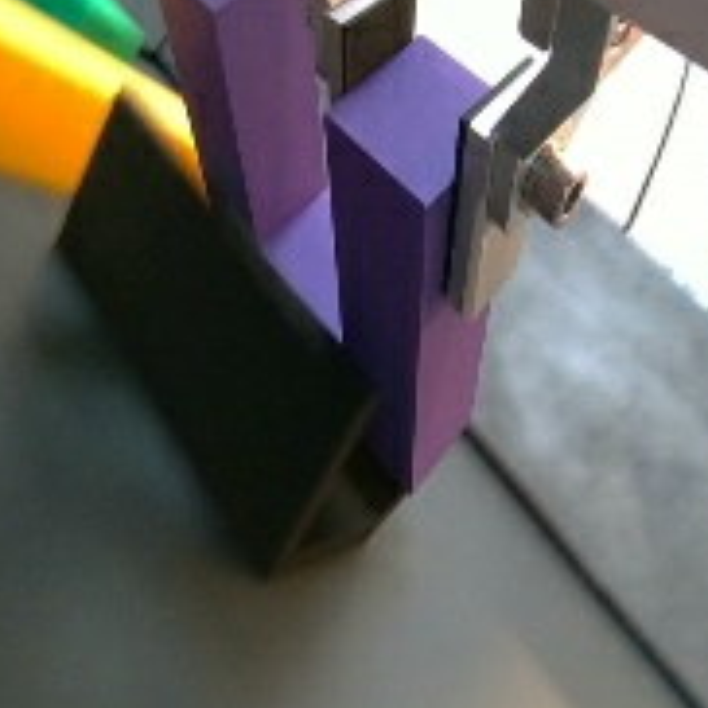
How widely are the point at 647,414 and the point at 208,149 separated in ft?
1.037

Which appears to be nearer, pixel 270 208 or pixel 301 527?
pixel 301 527

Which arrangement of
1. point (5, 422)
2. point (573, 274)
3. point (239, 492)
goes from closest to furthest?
point (5, 422)
point (239, 492)
point (573, 274)

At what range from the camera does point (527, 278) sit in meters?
0.434

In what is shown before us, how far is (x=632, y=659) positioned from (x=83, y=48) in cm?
33.0

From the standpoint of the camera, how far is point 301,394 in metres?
0.159

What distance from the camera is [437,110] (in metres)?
0.127

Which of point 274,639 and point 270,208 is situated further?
point 270,208

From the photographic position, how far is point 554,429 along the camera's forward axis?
37.8 centimetres

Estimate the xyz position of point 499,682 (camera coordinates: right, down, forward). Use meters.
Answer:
(0.050, 0.084, 0.205)

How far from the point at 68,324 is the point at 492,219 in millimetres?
133

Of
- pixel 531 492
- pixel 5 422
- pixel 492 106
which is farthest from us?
pixel 531 492

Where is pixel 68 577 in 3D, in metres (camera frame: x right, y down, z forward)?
(-0.057, 0.034, 0.125)

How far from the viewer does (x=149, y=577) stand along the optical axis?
5.46 inches

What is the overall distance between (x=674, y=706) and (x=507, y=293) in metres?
0.215

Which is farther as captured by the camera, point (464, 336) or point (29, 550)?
point (464, 336)

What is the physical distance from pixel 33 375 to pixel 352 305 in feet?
0.273

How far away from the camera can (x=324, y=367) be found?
15.6 cm

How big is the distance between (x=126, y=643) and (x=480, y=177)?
97mm

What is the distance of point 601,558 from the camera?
0.342 m

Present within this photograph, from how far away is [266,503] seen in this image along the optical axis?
16.3cm

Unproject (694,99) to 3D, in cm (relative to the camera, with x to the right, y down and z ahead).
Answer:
(30.3, -17.1, 52.4)

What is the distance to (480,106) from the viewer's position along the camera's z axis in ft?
0.360
